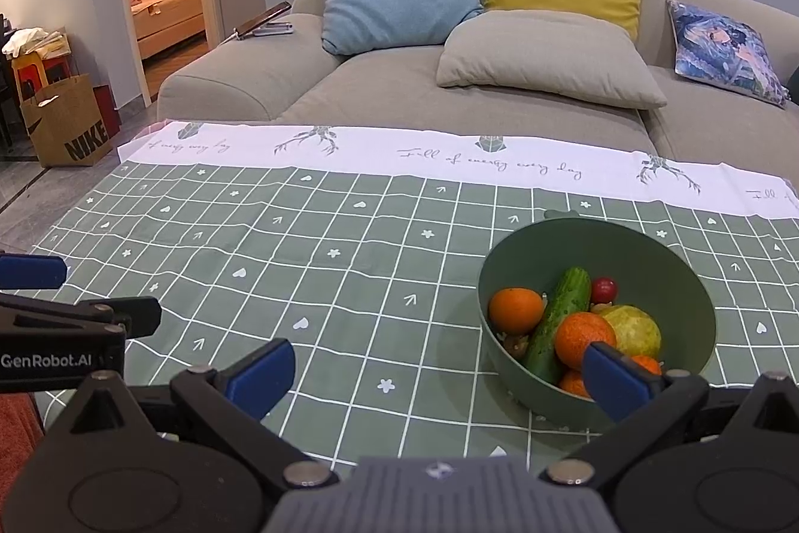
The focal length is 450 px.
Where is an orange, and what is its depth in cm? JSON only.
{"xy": [582, 329], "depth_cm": 30.7}
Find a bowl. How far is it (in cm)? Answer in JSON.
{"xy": [655, 281], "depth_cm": 38.1}
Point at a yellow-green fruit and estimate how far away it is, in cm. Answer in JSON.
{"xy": [638, 335], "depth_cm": 32.3}
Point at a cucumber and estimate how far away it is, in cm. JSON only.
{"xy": [571, 297], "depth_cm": 36.9}
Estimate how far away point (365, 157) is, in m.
0.661
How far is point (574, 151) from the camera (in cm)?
68.2
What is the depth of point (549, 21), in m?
0.958
